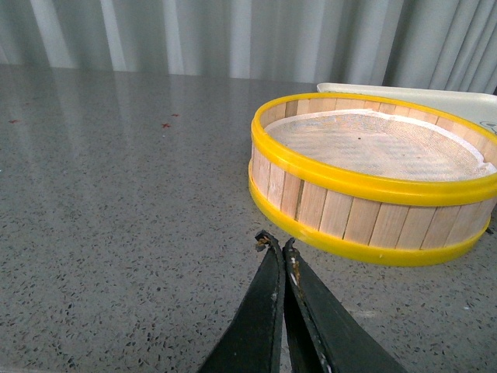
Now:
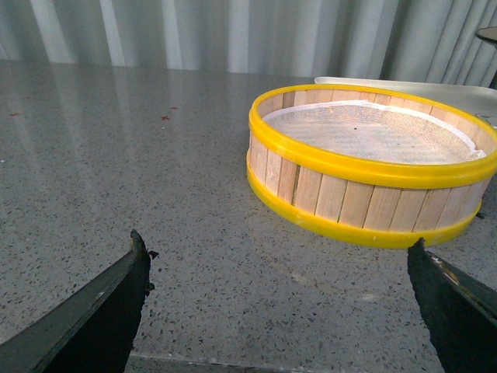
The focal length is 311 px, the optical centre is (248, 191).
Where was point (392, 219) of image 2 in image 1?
[399, 237]
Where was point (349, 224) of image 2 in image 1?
[354, 242]
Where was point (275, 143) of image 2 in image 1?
[277, 156]
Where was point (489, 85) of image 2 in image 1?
[494, 91]
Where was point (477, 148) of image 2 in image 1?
[485, 160]
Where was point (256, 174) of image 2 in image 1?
[258, 187]
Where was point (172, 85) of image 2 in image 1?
[174, 90]
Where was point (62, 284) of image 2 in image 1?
[57, 305]
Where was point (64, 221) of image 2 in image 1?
[61, 236]
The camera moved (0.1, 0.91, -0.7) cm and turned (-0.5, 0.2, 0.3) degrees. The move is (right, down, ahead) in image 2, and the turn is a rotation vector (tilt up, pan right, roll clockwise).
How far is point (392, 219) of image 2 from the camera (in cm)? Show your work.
Match in image 1: (399, 237)
Lens distortion: small
With the camera's turn undone = (399, 237) rotated by (0.5, -0.2, -0.3) degrees = (398, 233)
Shift in y = 233 - 219 = 14 px
Pixels from centre = 233 - 191 = 42 px
Depth = (focal length × move down - pixels from centre × move ahead) / shift = (311 × 0.91 - 42 × (-0.7)) / 14 = (283.01 - (-29.4)) / 14 = 312.41 / 14 = 22.3 cm
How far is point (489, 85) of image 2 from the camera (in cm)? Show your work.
Match in image 1: (494, 91)
Lens distortion: small
With the camera's turn undone = (494, 91) rotated by (0.5, -0.2, -0.3) degrees = (492, 87)
Shift in x = 492 - 489 = 3 px, too small to triangulate
Estimated depth ≈ 71.6 cm
